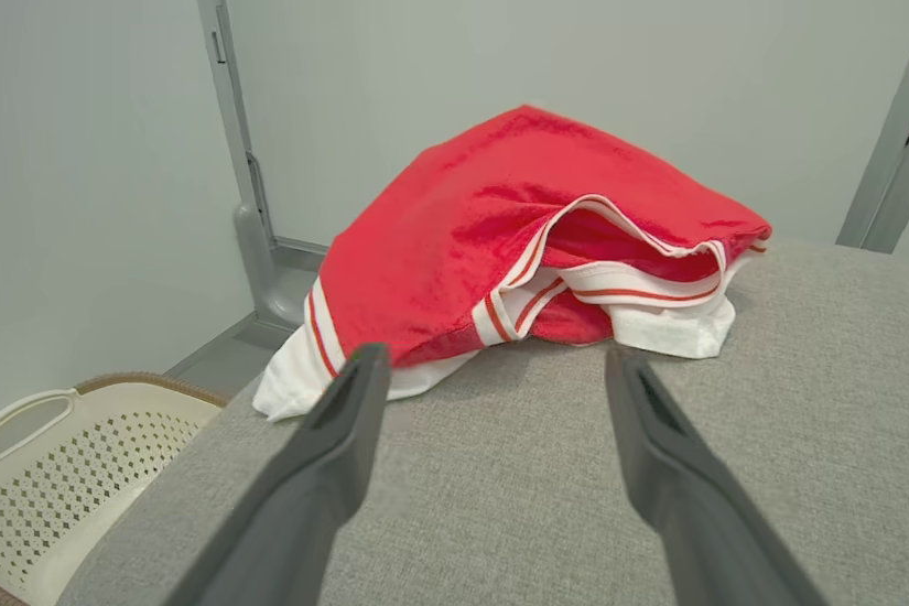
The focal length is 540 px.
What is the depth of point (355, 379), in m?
0.093
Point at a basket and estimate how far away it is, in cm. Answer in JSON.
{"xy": [52, 473], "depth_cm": 60.4}
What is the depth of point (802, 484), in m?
0.232
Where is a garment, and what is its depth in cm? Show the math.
Pixel: (493, 230)
Endpoints: (317, 276), (754, 212)
Apparent size = √((754 - 317)² + (276 - 212)²) = 442 px
Physical size ≈ 26.0 cm
Distance = focal length · physical size / apparent size = 540 · 26.0 / 442 = 31.8 cm
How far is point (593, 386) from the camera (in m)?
0.282
